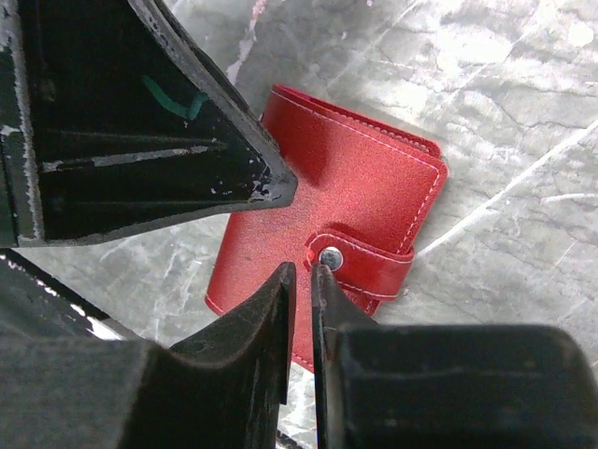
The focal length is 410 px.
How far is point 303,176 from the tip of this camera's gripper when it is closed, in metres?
0.04

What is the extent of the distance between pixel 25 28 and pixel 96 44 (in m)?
0.01

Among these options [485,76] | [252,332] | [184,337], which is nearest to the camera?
[252,332]

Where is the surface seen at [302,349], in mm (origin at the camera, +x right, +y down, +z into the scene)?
(2, 55, 178)

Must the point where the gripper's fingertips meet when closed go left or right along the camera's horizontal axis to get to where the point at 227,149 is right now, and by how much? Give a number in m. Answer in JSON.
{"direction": "left", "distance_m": 0.023}

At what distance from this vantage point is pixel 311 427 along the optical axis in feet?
0.69

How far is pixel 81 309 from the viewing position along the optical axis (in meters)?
0.25

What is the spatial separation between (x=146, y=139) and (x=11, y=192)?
0.108ft

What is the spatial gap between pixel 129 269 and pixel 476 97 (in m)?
0.19

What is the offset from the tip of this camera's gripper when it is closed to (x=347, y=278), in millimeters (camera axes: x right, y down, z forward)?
(17, 3, 8)

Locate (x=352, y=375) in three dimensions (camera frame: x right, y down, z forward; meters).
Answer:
(0.004, 0.012, 0.032)

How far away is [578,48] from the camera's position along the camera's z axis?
135 millimetres

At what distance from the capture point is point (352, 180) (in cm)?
15.4

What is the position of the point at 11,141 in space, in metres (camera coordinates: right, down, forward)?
(-0.059, -0.017, 0.086)

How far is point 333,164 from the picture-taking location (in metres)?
0.16

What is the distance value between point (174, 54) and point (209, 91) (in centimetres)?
1.3

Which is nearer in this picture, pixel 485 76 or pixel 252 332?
pixel 252 332

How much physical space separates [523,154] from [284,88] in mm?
97

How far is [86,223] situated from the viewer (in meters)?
0.11

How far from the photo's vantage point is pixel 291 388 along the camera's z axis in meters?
0.21

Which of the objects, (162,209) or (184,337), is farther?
(184,337)

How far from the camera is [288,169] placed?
138 millimetres

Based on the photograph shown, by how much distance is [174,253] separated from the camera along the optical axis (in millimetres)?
215

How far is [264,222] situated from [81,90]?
0.09 metres

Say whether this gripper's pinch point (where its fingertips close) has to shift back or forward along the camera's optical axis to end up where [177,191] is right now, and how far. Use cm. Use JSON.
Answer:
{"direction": "back", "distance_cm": 2.4}

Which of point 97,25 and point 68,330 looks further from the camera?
point 68,330

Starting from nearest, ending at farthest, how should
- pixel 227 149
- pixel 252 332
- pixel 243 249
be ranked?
pixel 252 332, pixel 227 149, pixel 243 249
